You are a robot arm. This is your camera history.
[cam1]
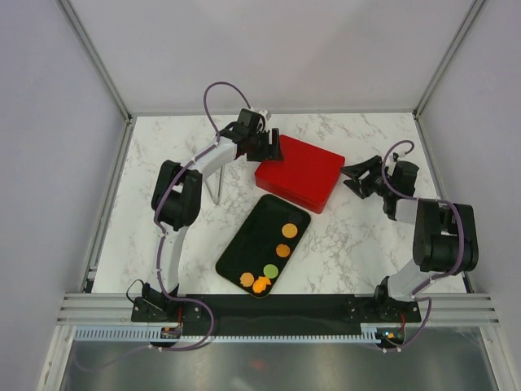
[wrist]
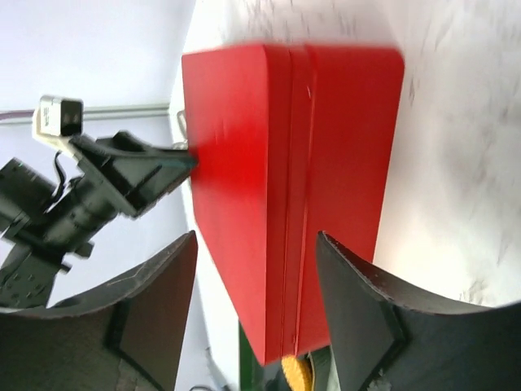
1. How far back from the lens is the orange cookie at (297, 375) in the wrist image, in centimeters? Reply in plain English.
The camera is separated from the orange cookie at (297, 375) in the wrist image by 30.9 centimetres.
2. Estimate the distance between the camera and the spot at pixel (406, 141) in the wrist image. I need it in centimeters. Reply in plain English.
In camera coordinates, the spot at pixel (406, 141) in the wrist image has a depth of 17.0 centimetres.
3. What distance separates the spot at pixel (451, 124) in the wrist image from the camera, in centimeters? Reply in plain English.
Measured from the camera, the spot at pixel (451, 124) in the wrist image is 14.5 centimetres away.
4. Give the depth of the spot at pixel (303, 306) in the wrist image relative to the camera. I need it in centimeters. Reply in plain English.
The estimated depth of the spot at pixel (303, 306) in the wrist image from the camera is 19.7 centimetres.
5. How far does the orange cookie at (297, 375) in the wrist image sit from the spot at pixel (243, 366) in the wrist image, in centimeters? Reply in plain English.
The spot at pixel (243, 366) in the wrist image and the orange cookie at (297, 375) in the wrist image sit about 21.3 centimetres from each other.
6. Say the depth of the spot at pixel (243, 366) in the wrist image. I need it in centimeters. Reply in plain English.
From where the picture was taken, the spot at pixel (243, 366) in the wrist image is about 49.1 centimetres away.
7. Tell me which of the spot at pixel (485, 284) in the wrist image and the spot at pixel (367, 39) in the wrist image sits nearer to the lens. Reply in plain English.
Comparing the spot at pixel (485, 284) in the wrist image and the spot at pixel (367, 39) in the wrist image, the smaller distance from the camera belongs to the spot at pixel (485, 284) in the wrist image.
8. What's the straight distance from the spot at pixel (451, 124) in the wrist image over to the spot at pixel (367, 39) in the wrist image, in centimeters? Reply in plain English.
The spot at pixel (367, 39) in the wrist image lies at a distance from the spot at pixel (451, 124) in the wrist image of about 7.5 centimetres.
